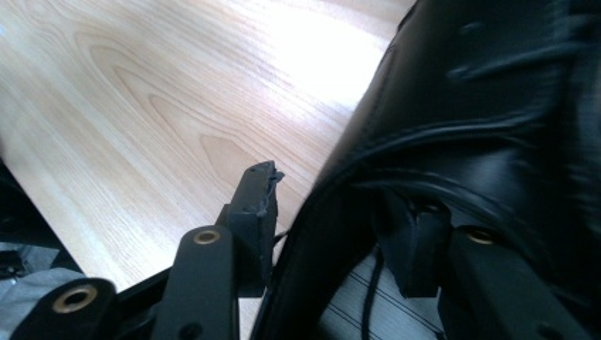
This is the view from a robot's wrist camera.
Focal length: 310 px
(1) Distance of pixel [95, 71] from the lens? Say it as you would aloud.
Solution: Ten inches.
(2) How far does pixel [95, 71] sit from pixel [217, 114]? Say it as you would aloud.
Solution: Five inches.
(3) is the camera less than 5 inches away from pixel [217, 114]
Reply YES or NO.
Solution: NO.
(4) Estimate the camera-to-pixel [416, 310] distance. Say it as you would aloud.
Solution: Six inches.
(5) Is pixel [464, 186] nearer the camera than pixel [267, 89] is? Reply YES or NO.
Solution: YES.
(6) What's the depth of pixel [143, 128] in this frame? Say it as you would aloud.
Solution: Nine inches.
